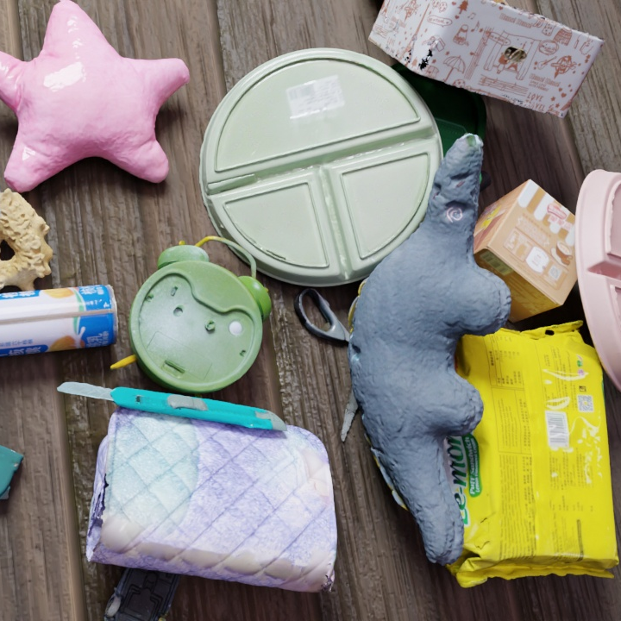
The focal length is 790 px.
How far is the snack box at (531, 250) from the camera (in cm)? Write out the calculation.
Opposite edges: (526, 181), (526, 318)
Real size ~ 13.8 cm
Size in the image = 318 - 181 = 137 px
Distance = focal length * real size / size in the image = 790 * 13.8 / 137 = 79.6 cm
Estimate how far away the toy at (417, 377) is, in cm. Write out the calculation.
Opposite edges: (477, 134), (404, 505)
Real size ~ 33.0 cm
Size in the image = sqrt((477 - 404)**2 + (505 - 134)**2) = 378 px
Distance = focal length * real size / size in the image = 790 * 33.0 / 378 = 69.0 cm
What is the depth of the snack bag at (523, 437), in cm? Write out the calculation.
Opposite edges: (513, 329), (531, 577)
Real size ~ 22.6 cm
Size in the image = sqrt((531 - 513)**2 + (577 - 329)**2) = 249 px
Distance = focal length * real size / size in the image = 790 * 22.6 / 249 = 71.7 cm
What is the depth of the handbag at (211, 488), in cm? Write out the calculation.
Opposite edges: (92, 485), (336, 515)
Real size ~ 19.9 cm
Size in the image = sqrt((336 - 92)**2 + (515 - 485)**2) = 246 px
Distance = focal length * real size / size in the image = 790 * 19.9 / 246 = 63.9 cm
